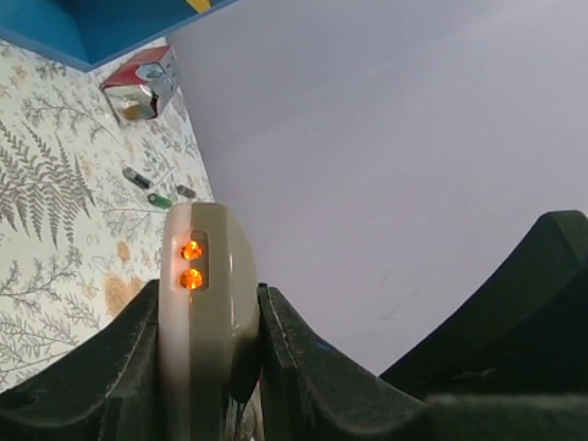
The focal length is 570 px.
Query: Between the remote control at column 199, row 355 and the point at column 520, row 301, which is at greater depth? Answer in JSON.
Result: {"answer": "point at column 520, row 301"}
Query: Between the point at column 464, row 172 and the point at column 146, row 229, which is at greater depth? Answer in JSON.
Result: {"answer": "point at column 464, row 172"}
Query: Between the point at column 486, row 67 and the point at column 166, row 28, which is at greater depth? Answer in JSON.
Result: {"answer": "point at column 486, row 67"}
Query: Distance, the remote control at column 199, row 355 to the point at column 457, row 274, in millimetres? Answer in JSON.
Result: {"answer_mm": 747}
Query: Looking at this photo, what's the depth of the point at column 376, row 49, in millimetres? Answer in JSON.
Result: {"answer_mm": 862}
